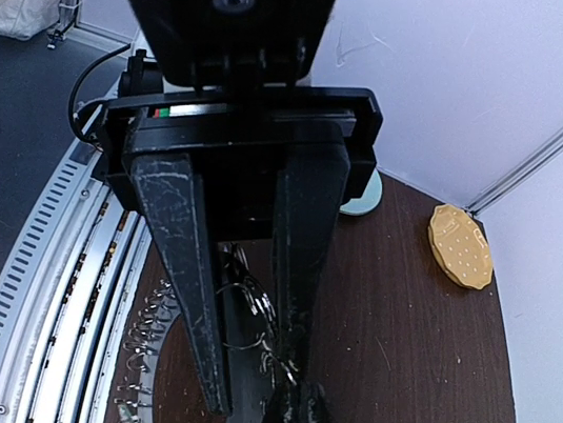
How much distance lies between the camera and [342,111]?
0.124 meters

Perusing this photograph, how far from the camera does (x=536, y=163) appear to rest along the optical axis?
26.54 inches

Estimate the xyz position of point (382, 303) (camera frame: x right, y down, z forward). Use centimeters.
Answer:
(15.5, 14.3, 52.5)

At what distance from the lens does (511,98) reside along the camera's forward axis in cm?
58.4

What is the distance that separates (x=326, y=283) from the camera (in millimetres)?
501

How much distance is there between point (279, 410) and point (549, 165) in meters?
0.850

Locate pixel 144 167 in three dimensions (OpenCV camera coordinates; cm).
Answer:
(-4.3, -1.3, 10.6)

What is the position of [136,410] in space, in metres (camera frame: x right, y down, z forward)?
(-0.151, 0.206, 0.310)

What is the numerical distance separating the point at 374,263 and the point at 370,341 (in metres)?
0.132

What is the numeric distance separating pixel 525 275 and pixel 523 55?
452mm

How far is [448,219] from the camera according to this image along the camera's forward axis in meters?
0.695

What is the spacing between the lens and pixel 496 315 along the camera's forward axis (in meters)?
0.636

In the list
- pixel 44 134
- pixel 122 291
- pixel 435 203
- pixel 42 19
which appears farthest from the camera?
pixel 435 203

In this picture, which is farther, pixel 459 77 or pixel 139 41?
pixel 459 77

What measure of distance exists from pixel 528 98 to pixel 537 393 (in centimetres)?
58.3

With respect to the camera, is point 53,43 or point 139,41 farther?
point 53,43

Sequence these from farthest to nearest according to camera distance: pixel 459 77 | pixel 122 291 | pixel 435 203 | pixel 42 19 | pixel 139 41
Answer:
pixel 435 203
pixel 459 77
pixel 42 19
pixel 122 291
pixel 139 41

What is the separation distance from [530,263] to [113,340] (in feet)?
2.535

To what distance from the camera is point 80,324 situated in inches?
13.01

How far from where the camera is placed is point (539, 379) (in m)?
0.509

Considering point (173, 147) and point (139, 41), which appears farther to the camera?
point (139, 41)

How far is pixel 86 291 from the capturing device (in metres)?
0.351

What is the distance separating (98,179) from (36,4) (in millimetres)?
343
